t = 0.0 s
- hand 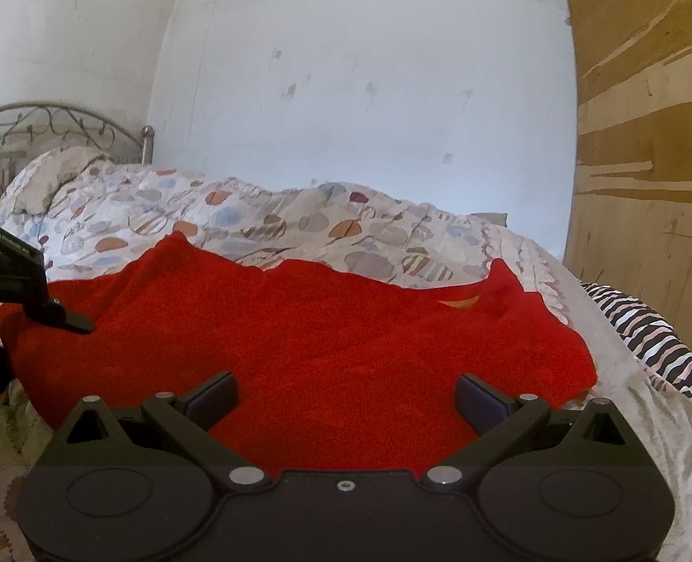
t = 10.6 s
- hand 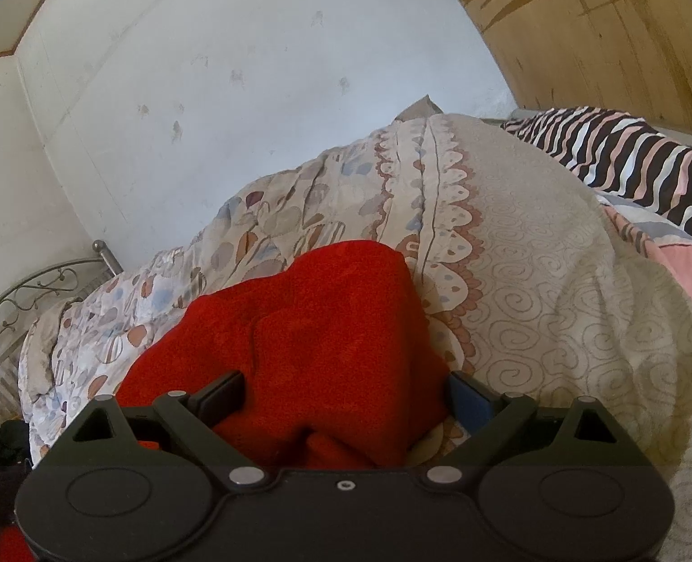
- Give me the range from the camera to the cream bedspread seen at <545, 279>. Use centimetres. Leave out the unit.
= 16.3
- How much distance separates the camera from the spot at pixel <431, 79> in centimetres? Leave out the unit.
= 114.8
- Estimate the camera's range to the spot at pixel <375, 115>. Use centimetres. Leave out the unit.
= 125.5
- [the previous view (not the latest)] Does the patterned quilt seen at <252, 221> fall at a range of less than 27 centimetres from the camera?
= no
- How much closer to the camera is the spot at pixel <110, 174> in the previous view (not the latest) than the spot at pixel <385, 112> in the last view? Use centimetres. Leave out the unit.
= 43.9
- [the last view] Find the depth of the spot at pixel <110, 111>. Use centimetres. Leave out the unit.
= 133.0
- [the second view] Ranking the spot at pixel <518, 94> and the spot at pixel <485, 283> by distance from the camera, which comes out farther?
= spot at pixel <518, 94>
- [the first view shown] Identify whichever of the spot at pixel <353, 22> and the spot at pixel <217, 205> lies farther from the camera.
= spot at pixel <353, 22>
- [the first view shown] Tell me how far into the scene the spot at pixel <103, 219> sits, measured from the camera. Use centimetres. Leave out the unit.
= 53.6
